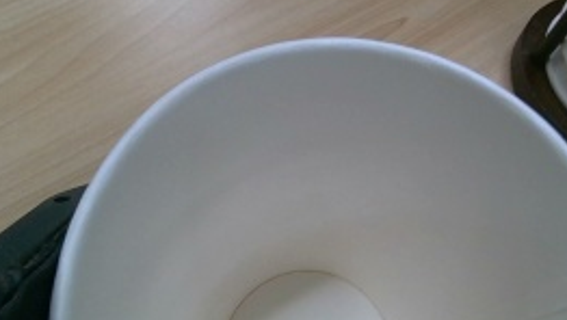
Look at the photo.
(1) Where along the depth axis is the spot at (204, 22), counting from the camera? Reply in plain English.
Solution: The range from the camera to the spot at (204, 22) is 9.3 in.
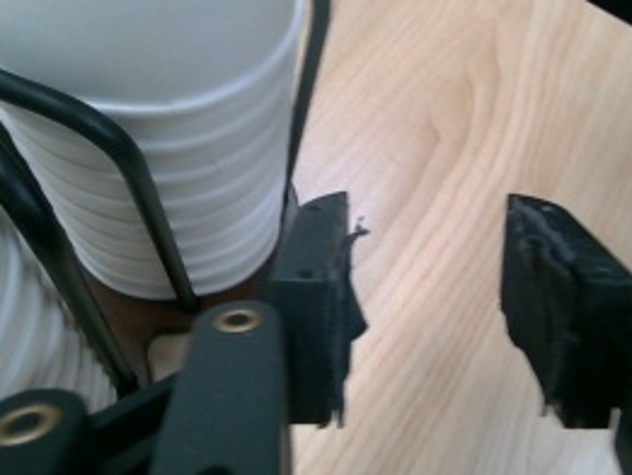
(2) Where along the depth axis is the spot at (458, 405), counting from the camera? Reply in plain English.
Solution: The range from the camera to the spot at (458, 405) is 8.8 in.
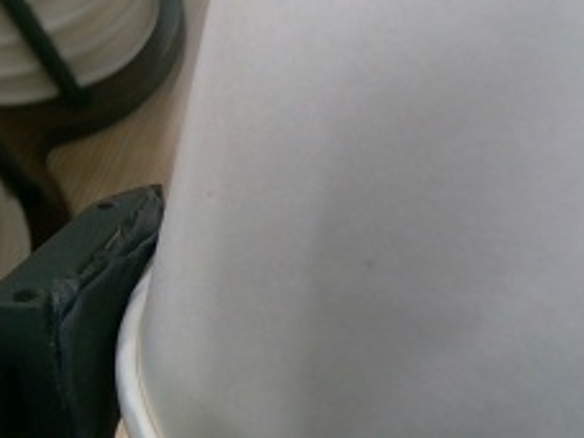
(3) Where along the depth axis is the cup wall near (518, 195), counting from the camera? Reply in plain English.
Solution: The range from the camera to the cup wall near (518, 195) is 1.9 in.
